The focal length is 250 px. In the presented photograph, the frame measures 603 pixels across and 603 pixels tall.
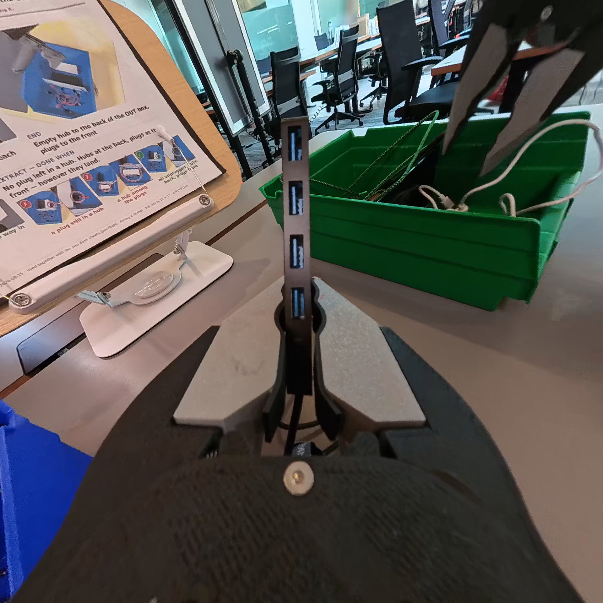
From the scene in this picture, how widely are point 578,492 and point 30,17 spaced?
1.860 feet

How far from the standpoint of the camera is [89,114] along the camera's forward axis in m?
0.257

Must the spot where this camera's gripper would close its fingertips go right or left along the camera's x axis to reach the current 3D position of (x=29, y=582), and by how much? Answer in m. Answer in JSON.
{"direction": "left", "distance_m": 0.044}

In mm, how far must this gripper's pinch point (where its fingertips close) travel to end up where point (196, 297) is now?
266

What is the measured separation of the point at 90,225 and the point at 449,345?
14.29 inches

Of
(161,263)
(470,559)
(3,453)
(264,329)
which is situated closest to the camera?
(470,559)

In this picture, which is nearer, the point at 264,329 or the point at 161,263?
the point at 264,329

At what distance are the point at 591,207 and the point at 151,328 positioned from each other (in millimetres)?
567

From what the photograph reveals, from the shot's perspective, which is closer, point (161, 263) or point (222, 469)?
point (222, 469)

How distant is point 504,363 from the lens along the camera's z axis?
0.203m

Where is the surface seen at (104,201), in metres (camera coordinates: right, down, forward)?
(-0.203, -0.103, 0.260)

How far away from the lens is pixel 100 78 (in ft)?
0.860

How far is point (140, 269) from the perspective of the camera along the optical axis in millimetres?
478

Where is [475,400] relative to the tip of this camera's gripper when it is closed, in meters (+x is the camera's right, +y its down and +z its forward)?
(0.131, 0.089, 0.037)

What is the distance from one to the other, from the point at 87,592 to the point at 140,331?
355 millimetres

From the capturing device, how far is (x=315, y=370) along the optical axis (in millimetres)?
79

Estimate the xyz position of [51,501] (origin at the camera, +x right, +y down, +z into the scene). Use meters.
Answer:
(-0.135, 0.108, 0.136)

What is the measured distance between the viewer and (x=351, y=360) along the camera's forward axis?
8.1 cm

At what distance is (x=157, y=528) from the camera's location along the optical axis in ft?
0.141

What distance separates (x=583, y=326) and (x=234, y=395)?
0.937ft

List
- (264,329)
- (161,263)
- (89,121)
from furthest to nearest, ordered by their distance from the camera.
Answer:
1. (161,263)
2. (89,121)
3. (264,329)

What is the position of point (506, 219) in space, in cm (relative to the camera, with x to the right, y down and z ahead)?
(13.7, -5.5, 16.9)

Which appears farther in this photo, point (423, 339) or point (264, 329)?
point (423, 339)

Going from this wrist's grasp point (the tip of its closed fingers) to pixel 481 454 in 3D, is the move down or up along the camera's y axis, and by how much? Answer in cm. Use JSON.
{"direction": "down", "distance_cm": 5.0}

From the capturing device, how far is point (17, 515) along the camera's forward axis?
0.368ft

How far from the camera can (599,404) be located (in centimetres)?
17.0
